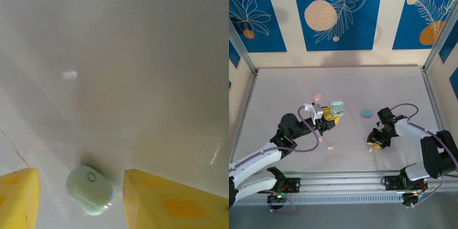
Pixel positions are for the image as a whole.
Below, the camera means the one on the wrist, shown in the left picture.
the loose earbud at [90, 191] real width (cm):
2
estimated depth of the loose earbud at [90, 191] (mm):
100
